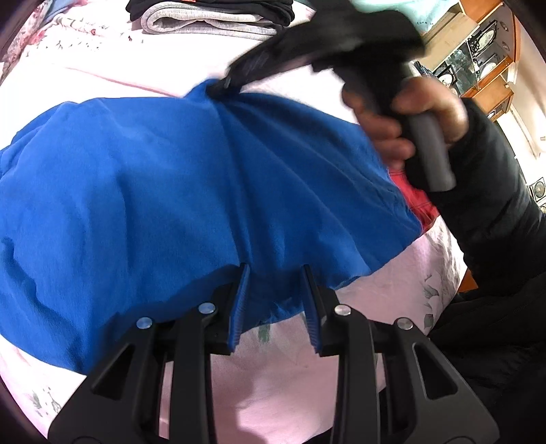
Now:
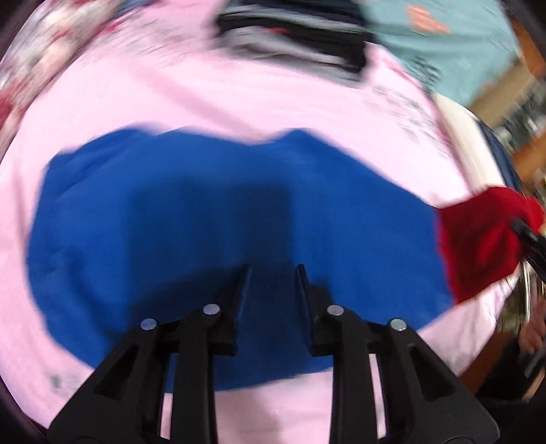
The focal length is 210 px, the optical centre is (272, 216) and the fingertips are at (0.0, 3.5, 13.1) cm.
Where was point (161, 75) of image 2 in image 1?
[82, 59]
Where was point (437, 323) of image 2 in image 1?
[408, 252]
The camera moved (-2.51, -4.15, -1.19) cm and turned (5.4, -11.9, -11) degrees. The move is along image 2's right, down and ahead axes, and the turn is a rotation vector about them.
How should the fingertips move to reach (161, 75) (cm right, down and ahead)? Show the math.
Match in image 1: (82, 59)
Lens distortion: too large to triangulate
Depth ≈ 19.6 cm
Right of the camera ≈ -14.1 cm
Down from the camera ≈ -18.0 cm
Offset = (right, down, depth) - fingertips = (-14.1, -18.0, 19.6) - (0.0, 3.5, 13.1) = (-14.1, -21.5, 6.5) cm
If I closed now, would that point be between the fingertips? no
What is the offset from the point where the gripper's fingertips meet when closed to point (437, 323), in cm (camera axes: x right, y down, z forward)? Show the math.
Match in image 1: (408, 252)
Lens distortion: too large to triangulate
Depth ≈ 17.2 cm
Right of the camera ≈ 20.3 cm
Down from the camera ≈ 13.2 cm
Offset = (right, down, depth) - fingertips = (20.3, 13.2, 17.2) - (0.0, 3.5, 13.1) = (20.3, 9.7, 4.1) cm
If I closed now, would that point be between the fingertips? no
